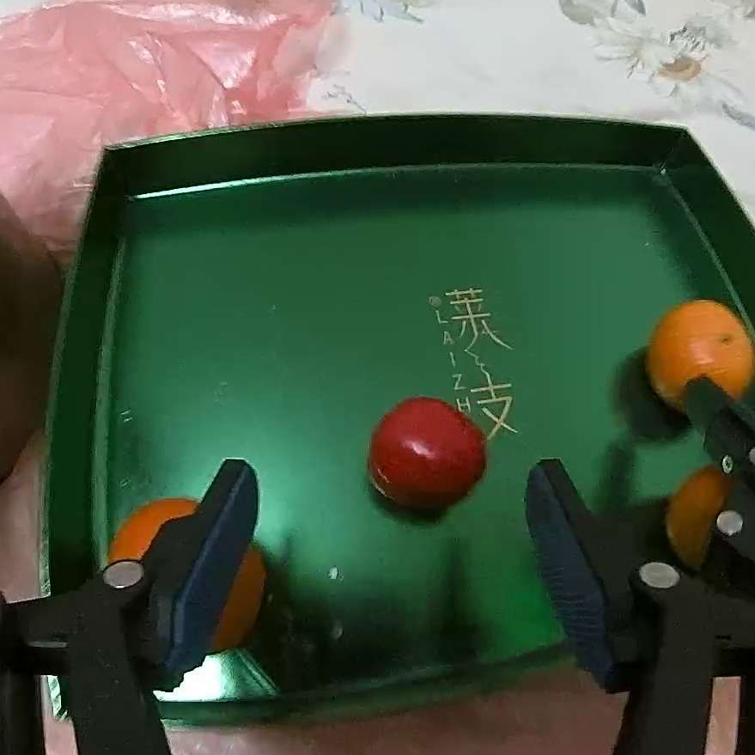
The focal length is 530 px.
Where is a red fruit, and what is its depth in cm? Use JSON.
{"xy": [426, 451], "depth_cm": 14.4}
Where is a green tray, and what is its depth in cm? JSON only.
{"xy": [386, 157], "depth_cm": 23.5}
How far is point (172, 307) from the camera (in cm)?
19.5
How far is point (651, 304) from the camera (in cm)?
21.6
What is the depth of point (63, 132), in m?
0.239
